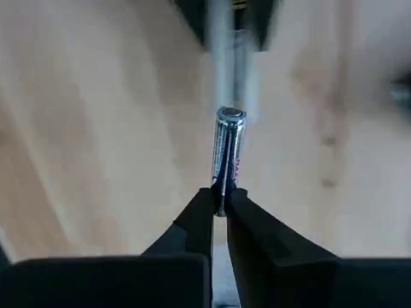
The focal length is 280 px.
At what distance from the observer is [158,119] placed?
0.153 metres

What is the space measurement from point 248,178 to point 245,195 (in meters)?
0.066

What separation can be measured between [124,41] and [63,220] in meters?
0.121

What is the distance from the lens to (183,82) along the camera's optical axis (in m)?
0.145

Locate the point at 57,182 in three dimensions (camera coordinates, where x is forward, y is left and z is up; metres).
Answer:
(0.171, 0.093, -0.018)

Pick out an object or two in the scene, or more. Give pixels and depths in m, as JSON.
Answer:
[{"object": "silver battery", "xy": [229, 145], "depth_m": 0.099}]

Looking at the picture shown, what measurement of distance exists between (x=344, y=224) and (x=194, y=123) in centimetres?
10.9

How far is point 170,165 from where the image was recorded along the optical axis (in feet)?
0.534

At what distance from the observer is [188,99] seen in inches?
5.82

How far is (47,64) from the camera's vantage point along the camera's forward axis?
145mm

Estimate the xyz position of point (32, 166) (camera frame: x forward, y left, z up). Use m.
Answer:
(0.168, 0.106, -0.008)

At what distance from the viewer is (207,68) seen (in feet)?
0.464

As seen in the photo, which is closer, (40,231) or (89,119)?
(89,119)

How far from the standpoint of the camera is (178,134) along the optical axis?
6.11 inches

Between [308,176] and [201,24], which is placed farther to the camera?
[308,176]

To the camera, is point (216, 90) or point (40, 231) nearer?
point (216, 90)

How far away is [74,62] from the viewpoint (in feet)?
0.472

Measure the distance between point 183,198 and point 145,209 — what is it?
26 mm
